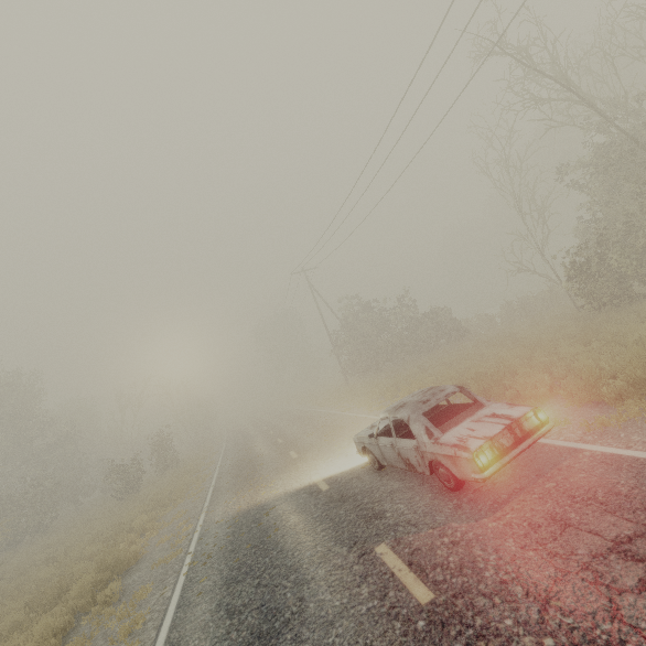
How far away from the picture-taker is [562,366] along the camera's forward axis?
10.5 m

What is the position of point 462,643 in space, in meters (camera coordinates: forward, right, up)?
(3.36, 1.27, -2.93)

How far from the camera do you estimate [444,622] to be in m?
3.66

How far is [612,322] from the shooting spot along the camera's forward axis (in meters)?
12.5

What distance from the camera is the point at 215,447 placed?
34.1m

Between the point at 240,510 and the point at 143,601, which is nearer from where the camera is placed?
the point at 143,601

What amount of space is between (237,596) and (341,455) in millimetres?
5549

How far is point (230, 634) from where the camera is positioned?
16.6ft

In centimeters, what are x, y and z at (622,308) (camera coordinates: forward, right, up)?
(1377, 1138, 56)

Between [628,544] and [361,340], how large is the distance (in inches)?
1078

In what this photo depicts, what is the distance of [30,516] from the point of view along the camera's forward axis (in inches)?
932

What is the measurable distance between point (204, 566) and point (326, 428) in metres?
9.35

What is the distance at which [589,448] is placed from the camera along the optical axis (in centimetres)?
579

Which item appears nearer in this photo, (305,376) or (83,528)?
(83,528)

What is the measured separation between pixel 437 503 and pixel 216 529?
669 cm

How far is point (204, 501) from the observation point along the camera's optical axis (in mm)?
14271

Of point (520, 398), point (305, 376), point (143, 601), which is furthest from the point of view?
point (305, 376)

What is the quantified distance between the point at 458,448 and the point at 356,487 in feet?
11.1

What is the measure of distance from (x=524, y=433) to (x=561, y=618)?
8.89 ft

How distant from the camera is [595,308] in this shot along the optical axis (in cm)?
1433

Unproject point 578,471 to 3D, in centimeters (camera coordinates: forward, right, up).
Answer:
(525, 366, -213)

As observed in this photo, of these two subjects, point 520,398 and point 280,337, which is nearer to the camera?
point 520,398

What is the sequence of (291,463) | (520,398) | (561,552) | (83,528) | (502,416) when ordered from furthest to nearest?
(83,528)
(291,463)
(520,398)
(502,416)
(561,552)
